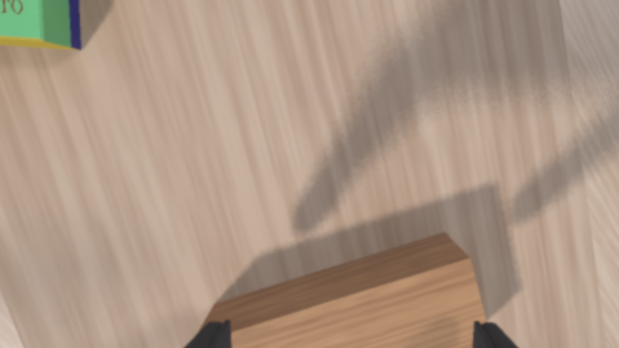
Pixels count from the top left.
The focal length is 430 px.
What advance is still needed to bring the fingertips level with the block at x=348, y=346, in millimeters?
12 mm
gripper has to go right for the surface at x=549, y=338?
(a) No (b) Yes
b
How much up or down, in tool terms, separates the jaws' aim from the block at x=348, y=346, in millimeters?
11 mm down
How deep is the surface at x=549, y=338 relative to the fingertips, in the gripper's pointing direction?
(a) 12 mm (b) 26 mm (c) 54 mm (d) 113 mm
c
